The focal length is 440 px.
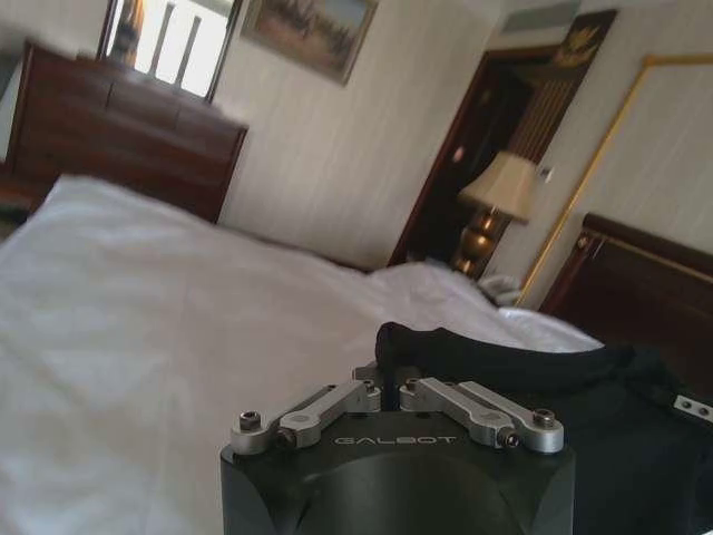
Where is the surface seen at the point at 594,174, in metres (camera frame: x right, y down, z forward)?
(1.232, -0.521, 2.282)

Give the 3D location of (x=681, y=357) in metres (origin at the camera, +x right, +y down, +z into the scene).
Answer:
(1.239, 0.320, 1.673)

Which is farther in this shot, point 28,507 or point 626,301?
point 626,301

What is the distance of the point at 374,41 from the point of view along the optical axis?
10.526 feet

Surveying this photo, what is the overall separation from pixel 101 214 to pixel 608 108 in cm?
242.3

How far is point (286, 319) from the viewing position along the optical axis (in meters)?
1.007

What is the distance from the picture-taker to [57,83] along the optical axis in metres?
2.323

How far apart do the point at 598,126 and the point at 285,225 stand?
2268 mm

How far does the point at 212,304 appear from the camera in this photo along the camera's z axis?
0.916 meters

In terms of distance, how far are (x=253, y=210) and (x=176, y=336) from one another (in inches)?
109.18

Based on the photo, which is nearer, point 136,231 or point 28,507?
point 28,507

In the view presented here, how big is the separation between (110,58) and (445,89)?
7.831ft

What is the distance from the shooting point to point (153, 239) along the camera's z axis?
1.116 m

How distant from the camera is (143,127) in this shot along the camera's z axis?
253.6cm

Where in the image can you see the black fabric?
[535, 380]

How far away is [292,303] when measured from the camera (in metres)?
1.102

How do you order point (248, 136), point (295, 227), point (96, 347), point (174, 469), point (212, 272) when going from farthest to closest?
point (295, 227), point (248, 136), point (212, 272), point (96, 347), point (174, 469)

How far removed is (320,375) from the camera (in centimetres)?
84.8
